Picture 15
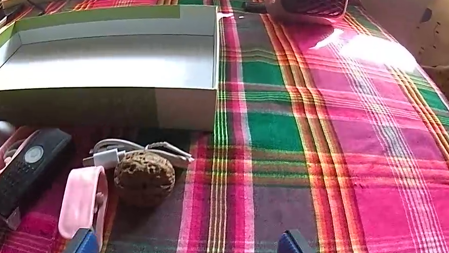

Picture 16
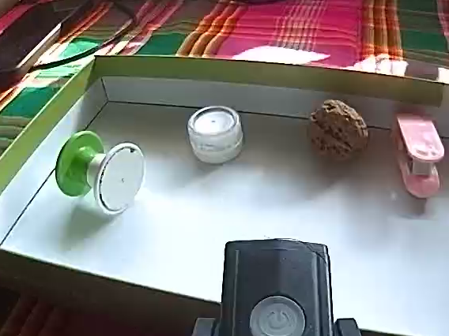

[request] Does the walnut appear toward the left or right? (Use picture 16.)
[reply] Right
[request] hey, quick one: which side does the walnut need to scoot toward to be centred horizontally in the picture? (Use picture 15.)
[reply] Right
